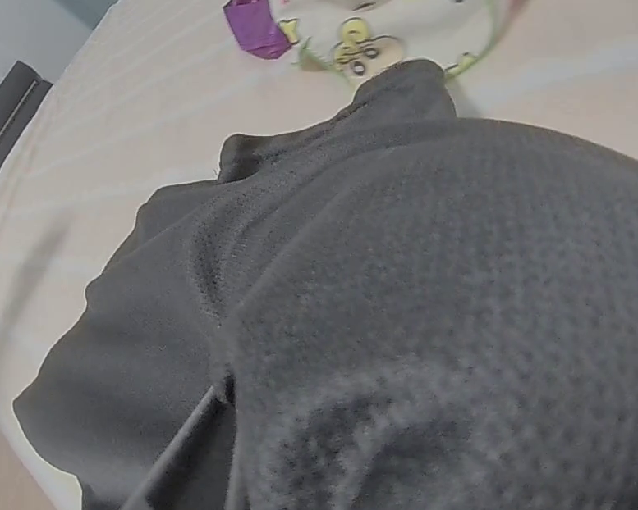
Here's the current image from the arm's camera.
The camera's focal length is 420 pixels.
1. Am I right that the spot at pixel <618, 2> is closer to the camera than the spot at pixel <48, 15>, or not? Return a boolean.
True
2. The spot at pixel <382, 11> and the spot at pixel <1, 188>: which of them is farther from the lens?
The spot at pixel <1, 188>
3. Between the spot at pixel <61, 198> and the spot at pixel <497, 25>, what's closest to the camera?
The spot at pixel <497, 25>
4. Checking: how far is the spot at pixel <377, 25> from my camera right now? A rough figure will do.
19 cm
